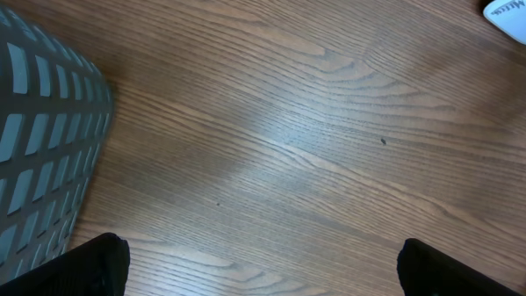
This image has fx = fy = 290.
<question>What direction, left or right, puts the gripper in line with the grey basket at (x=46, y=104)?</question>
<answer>left</answer>
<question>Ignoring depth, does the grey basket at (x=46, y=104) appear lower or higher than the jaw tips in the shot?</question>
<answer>higher</answer>
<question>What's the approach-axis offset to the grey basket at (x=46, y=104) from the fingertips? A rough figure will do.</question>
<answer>9 centimeters</answer>
